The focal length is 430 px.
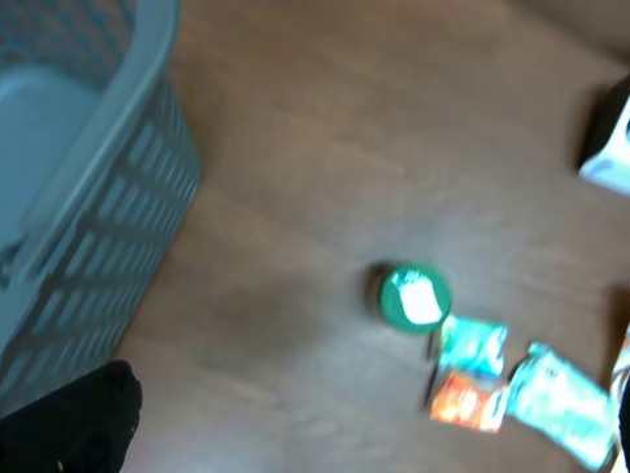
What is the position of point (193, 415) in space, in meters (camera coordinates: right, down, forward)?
(-0.122, 0.182, 0.445)

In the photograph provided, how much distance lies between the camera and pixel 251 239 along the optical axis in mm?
466

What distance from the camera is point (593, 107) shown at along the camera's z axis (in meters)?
0.490

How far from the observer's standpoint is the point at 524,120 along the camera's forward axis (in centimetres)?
48.7

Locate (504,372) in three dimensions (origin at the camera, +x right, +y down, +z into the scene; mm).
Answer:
(209, 150, 450)

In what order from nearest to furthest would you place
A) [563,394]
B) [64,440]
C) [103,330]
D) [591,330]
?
[64,440]
[103,330]
[563,394]
[591,330]

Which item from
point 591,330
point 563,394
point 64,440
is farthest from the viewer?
point 591,330

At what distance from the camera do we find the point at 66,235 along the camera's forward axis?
0.190m

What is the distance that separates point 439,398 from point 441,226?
0.183 meters

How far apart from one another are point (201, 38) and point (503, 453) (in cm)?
56.8

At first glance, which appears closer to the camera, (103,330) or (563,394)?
(103,330)

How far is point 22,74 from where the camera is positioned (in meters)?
0.452

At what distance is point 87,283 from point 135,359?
203 mm

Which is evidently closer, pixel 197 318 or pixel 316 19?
pixel 197 318

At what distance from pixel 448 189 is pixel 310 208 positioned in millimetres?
158

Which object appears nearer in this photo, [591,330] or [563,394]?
[563,394]

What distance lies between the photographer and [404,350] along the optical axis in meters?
0.453

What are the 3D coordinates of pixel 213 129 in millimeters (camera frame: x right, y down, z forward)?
(-110, -117, 481)

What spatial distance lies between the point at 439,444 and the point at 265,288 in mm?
249

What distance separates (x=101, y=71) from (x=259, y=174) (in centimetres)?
17.1

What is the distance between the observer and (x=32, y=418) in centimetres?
7.3

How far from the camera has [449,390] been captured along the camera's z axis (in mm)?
416

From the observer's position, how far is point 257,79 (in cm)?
48.9
